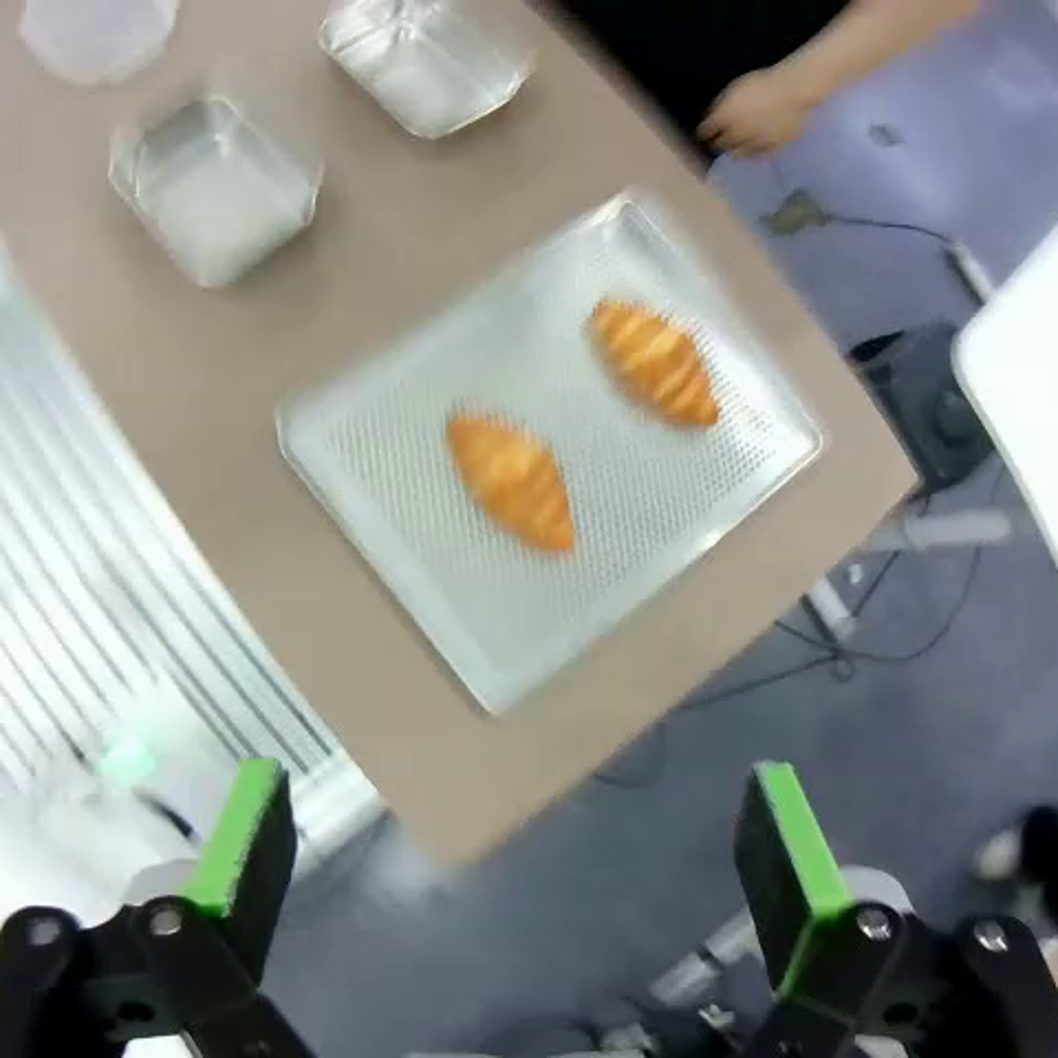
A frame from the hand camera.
**Question:** Suppose the tray at <508, 611> exactly fills one box and the croissant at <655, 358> exactly fills another. Which box holds the tray at <508, 611>, the smaller box or the bigger box? Return JSON.
**Answer:** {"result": "the bigger box"}

**Question:** If the tray at <508, 611> and the croissant were each packed in a box cut exactly to size, which box would the tray at <508, 611> go into, the bigger box or the smaller box? Return JSON.
**Answer:** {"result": "the bigger box"}

